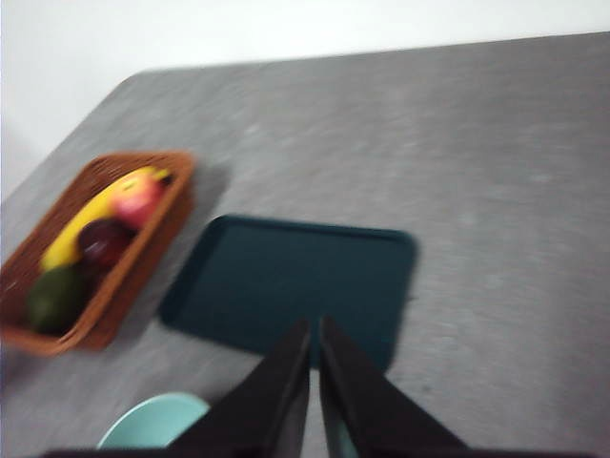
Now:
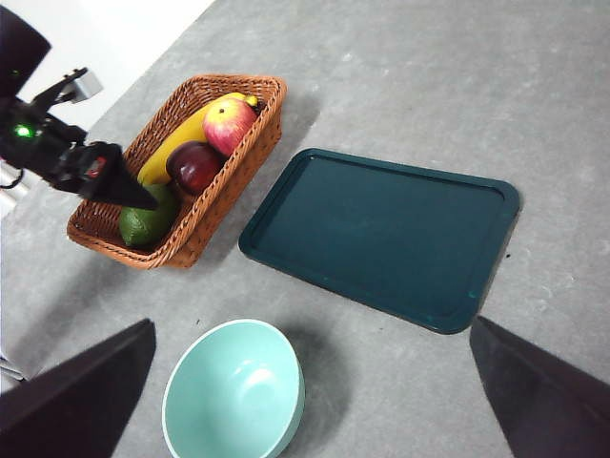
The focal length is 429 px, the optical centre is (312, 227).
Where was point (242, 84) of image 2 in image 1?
[149, 160]
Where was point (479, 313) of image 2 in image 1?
[393, 357]
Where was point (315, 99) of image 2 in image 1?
[224, 169]
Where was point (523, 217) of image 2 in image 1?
[423, 261]
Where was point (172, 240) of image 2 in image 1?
[84, 321]
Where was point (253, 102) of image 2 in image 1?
[162, 176]
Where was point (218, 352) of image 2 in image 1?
[141, 436]
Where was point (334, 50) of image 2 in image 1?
[238, 123]
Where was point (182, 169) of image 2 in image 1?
[90, 247]
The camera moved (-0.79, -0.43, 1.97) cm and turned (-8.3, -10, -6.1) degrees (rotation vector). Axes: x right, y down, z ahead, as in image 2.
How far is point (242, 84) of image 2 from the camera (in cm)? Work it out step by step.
Same point in image 1: (149, 160)
Lens distortion: small
Without the rotation = (149, 160) rotated by (8.3, 10, 6.1) degrees = (237, 86)
Shift in x = 237 - 242 = -5 px, too small to triangulate
Estimated depth ~ 58.7 cm
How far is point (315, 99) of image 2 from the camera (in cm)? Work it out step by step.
Same point in image 1: (224, 169)
Lens distortion: small
Without the rotation = (224, 169) rotated by (8.3, 10, 6.1) degrees = (309, 100)
Shift in x = 309 - 315 = -6 px, too small to triangulate
Estimated depth ~ 60.6 cm
